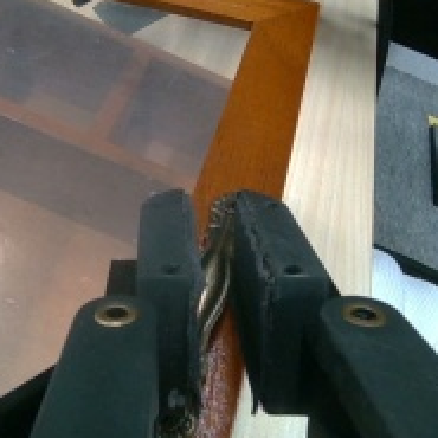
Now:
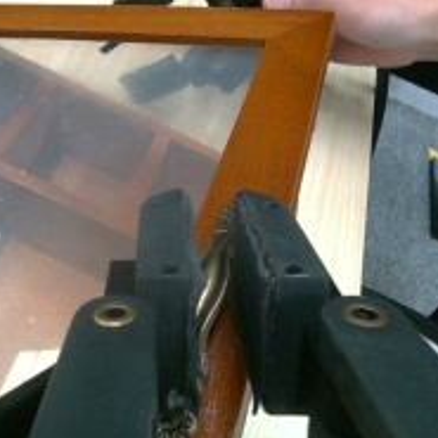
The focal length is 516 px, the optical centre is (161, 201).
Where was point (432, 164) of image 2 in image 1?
[432, 131]
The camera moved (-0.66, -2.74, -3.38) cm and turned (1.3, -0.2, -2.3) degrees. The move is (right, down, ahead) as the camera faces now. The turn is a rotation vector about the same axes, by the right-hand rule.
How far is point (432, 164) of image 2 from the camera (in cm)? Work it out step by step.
Match in image 1: (432, 131)
Lens distortion: small
Corrected for the turn = (432, 131) rotated by (-1.3, 0.2, 2.3) degrees = (436, 154)
Parallax in y = 154 − 164 = -10 px
Pixels from centre = 154 − 201 = -47 px
Depth = (focal length × move down − pixels from centre × move ahead) ÷ parallax = (516 × (-2.74) − (-47) × (-3.38)) ÷ (-10) = (-1413.84 − 158.86) ÷ (-10) = -1572.7 ÷ (-10) = 157.3 cm
